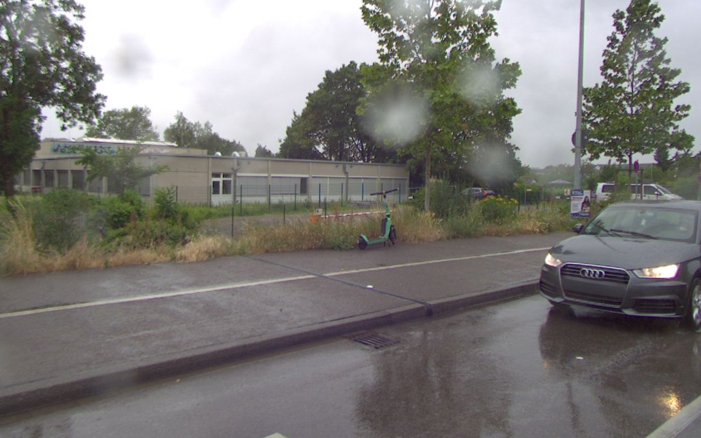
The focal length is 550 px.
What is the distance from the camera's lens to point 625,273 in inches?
267

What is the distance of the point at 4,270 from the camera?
23.0ft

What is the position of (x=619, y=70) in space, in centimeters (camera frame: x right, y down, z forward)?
(1081, -580, 2284)

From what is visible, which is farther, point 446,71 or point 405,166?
point 405,166

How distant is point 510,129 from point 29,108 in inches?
1972

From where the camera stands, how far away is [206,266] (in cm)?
836

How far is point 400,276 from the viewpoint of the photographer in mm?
8430

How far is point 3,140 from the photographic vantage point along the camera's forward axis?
89.7 feet

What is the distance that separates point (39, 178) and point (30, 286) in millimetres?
67228

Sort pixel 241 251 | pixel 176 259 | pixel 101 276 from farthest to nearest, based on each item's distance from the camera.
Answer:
pixel 241 251, pixel 176 259, pixel 101 276

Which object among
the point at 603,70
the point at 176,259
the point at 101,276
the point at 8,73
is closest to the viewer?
the point at 101,276

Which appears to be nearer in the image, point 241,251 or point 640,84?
point 241,251

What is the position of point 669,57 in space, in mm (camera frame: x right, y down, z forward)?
(12064, -5928, 21678)

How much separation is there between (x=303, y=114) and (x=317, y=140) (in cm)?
435

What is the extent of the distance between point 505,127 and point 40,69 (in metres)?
49.5

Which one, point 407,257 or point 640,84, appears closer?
point 407,257

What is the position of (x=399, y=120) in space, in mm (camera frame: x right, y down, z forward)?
(1287, -2515, 14593)

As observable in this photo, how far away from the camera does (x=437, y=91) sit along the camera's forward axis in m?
12.8

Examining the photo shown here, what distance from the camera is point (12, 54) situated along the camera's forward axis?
91.0 ft

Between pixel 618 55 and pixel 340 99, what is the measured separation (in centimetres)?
4808

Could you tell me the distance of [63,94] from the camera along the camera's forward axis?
33.0m

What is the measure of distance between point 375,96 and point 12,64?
79.1 ft

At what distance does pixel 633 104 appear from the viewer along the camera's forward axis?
2190cm
